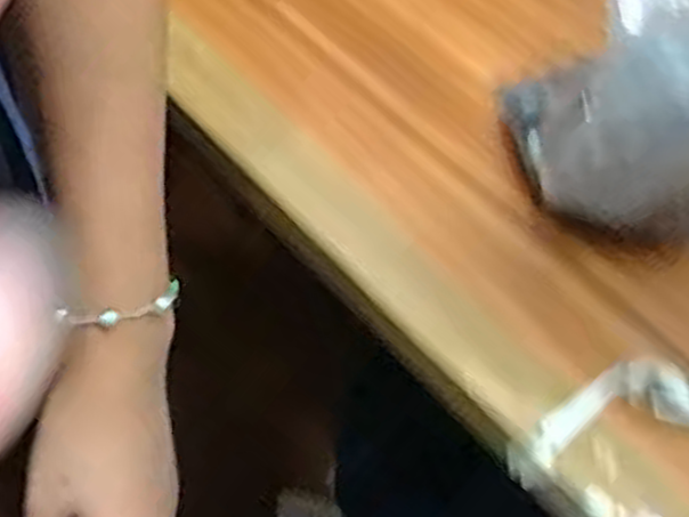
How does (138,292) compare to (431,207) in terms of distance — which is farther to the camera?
(431,207)

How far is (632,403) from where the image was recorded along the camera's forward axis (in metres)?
0.391

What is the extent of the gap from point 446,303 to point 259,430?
832mm

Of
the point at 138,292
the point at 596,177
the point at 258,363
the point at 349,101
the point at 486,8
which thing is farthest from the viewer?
the point at 258,363

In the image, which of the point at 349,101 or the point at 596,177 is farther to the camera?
the point at 349,101

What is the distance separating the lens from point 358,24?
51.2 centimetres

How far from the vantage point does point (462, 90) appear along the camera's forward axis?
1.599ft

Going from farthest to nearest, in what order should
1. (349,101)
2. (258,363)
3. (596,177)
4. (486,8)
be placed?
(258,363), (486,8), (349,101), (596,177)

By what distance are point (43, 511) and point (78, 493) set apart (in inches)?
0.79

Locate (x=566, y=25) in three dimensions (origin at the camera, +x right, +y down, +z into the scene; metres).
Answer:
(0.121, -0.129, 0.523)

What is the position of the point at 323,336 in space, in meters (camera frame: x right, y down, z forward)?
(-0.027, 0.095, 1.106)

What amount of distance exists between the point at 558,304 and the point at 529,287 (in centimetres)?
1.5

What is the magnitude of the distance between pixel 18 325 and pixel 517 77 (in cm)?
29.7

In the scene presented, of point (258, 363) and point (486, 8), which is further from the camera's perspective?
point (258, 363)

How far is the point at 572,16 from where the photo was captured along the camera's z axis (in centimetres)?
52.9

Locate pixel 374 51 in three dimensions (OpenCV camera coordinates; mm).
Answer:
(16, -112, 500)

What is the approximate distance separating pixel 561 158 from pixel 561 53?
0.099m

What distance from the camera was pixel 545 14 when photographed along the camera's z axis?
0.532 m

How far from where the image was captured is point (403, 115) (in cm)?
47.5

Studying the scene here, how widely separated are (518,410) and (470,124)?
0.523 feet

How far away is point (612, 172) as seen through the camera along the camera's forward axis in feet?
1.379

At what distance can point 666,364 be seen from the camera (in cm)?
39.8

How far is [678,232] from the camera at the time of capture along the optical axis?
437 millimetres
